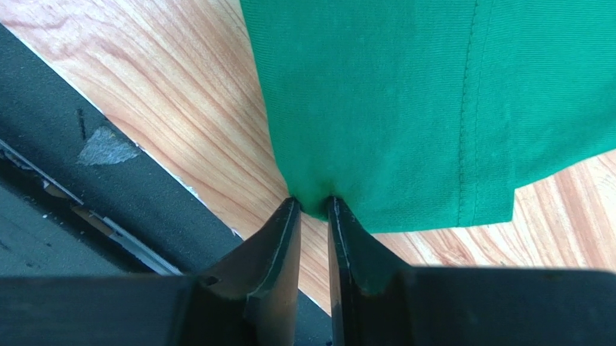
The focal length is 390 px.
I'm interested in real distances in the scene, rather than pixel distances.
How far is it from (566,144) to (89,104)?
19.4cm

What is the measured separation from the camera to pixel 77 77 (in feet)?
0.387

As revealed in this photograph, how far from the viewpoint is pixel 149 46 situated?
11.9 centimetres

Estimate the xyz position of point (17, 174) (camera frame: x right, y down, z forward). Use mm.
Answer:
(-98, 0, 130)

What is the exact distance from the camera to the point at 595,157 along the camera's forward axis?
179 mm

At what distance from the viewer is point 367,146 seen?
5.74 inches

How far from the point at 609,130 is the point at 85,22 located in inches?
8.15

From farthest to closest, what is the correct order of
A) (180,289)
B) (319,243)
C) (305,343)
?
(305,343), (319,243), (180,289)

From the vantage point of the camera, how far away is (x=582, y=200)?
0.618 feet

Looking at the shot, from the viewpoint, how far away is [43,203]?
133 mm

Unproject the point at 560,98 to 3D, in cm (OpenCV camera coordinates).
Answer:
(10.4, -3.1, 15.6)

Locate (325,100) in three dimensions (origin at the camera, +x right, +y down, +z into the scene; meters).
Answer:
(0.006, -0.026, 0.138)

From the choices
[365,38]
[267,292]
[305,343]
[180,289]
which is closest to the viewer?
[180,289]

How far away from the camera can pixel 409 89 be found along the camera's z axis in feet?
0.468

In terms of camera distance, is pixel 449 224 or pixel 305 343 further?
pixel 305 343

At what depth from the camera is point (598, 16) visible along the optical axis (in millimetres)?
144

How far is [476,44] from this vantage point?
5.49 inches

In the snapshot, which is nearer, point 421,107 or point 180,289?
point 180,289

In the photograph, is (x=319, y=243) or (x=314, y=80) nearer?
(x=314, y=80)

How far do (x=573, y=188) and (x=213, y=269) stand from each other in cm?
18.0

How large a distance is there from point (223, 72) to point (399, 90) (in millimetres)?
64

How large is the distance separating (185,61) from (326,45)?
47 millimetres

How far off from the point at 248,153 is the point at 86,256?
70mm
